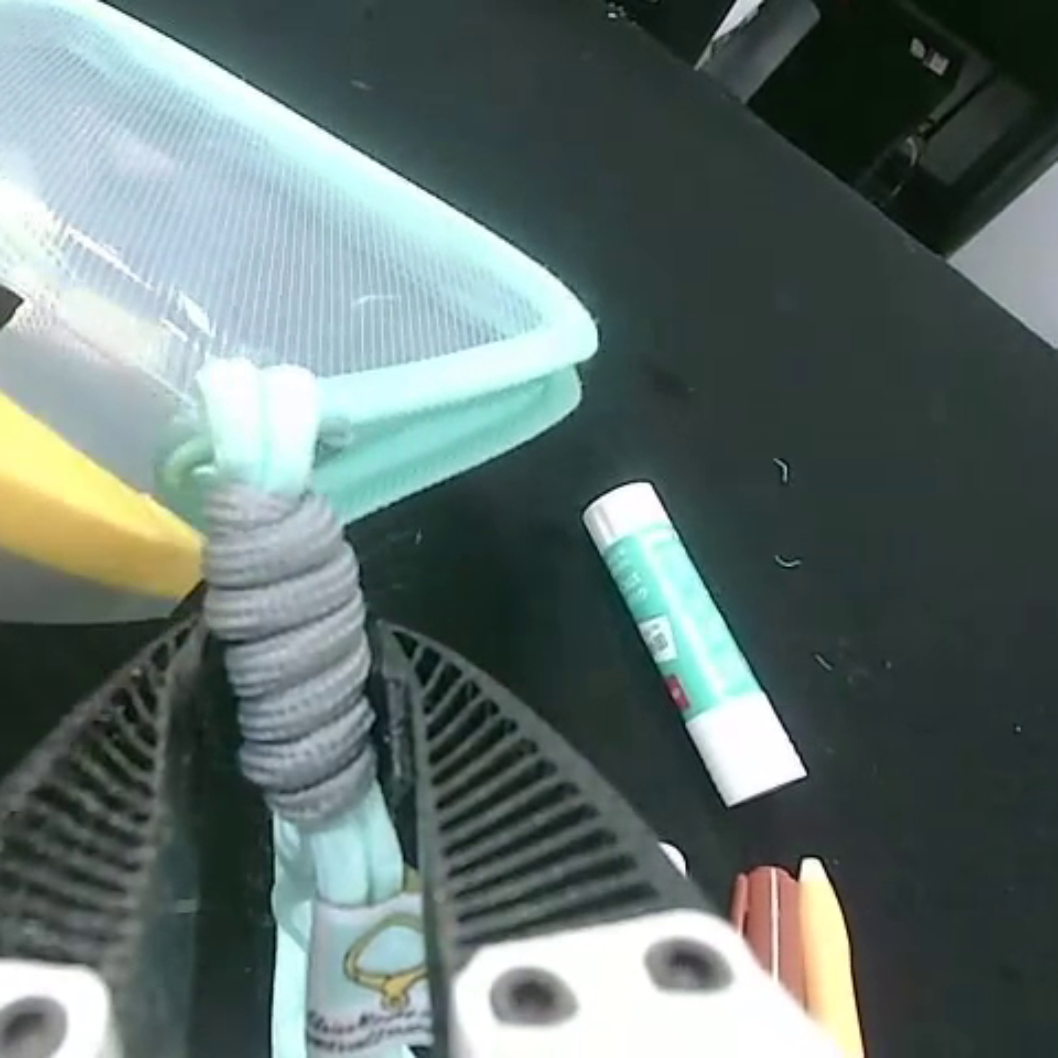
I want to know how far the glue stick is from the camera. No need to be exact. Around 23 centimeters.
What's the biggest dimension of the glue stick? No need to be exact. I'd guess 8 centimeters.
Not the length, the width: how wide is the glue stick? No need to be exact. Roughly 2 centimeters.
